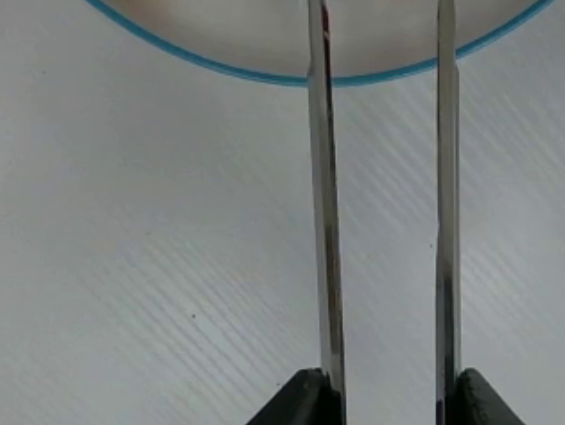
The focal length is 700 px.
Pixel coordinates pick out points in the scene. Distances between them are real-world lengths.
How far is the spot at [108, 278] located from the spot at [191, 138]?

About 0.060 metres.

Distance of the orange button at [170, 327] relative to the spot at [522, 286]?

The camera can't see the orange button from here.

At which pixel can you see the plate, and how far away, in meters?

[339, 36], 0.216 metres

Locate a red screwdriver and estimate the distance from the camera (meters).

I don't see the red screwdriver anywhere in the frame.

